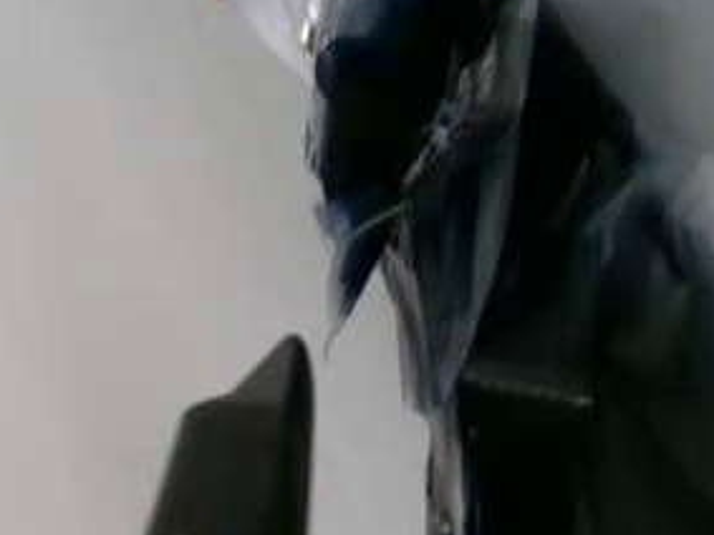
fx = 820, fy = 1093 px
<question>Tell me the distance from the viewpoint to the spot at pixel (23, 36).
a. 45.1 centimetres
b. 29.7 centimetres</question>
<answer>b</answer>
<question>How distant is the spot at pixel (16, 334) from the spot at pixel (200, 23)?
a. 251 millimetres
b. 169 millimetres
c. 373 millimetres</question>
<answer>a</answer>
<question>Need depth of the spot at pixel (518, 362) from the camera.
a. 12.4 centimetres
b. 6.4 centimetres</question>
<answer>a</answer>
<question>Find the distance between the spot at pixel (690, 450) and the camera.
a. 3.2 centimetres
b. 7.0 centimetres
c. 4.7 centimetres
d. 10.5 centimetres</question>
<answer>d</answer>
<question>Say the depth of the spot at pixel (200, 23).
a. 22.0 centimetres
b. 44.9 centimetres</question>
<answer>a</answer>
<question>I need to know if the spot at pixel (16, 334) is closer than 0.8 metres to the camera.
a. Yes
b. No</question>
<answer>a</answer>
